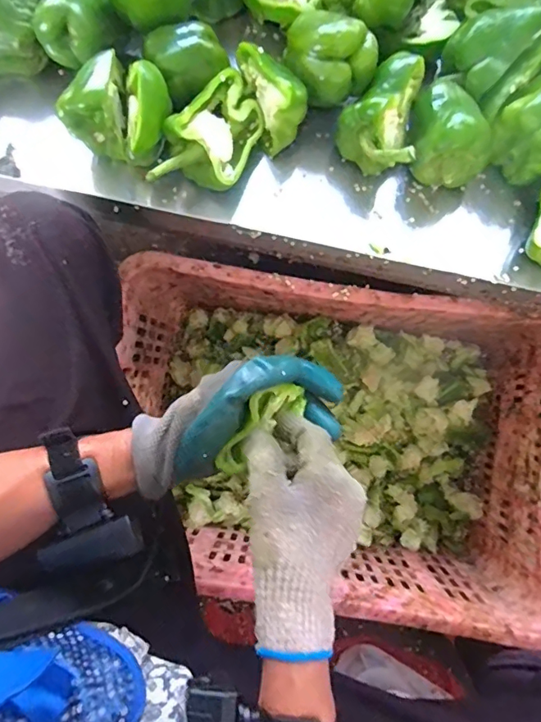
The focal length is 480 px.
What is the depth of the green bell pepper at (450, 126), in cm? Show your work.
Edge pixels: (450, 79), (450, 188)
True span: about 10.2 cm
Span in pixels = 188 - 79 = 109 px
Distance = focal length * true span / span in pixels = 480 * 10.2 / 109 = 44.9 cm
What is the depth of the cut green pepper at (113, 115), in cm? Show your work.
Edge pixels: (56, 103), (163, 139)
True span: about 10.4 cm
Span in pixels = sqrt((163 - 56)^2 + (139 - 103)^2) = 113 px
Distance = focal length * true span / span in pixels = 480 * 10.4 / 113 = 44.2 cm
